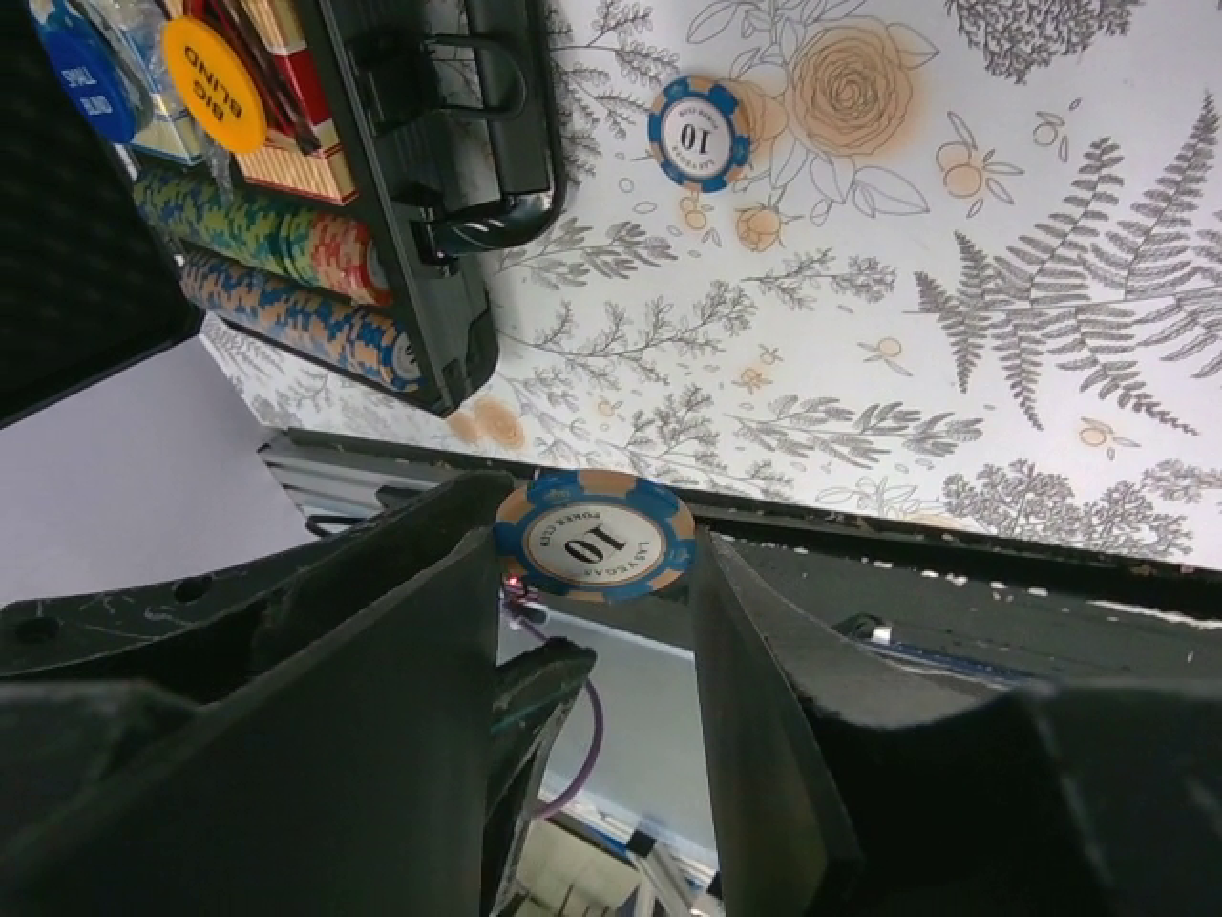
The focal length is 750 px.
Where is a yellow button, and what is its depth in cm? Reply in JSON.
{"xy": [214, 85], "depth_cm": 27.8}
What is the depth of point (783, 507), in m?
0.368
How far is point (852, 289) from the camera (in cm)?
27.0
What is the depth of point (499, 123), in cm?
28.1
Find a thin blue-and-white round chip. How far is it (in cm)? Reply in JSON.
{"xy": [697, 119], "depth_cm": 25.8}
